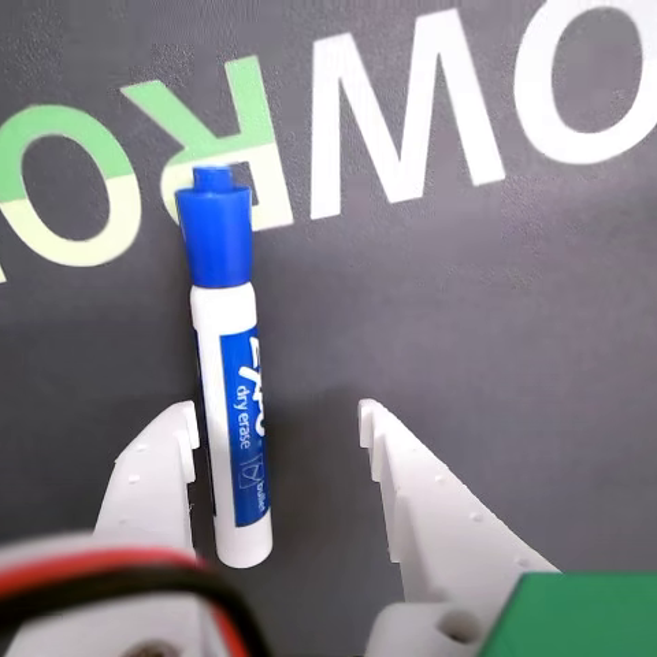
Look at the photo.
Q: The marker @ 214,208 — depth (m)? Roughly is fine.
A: 0.11 metres
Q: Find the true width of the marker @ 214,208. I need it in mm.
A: 16 millimetres
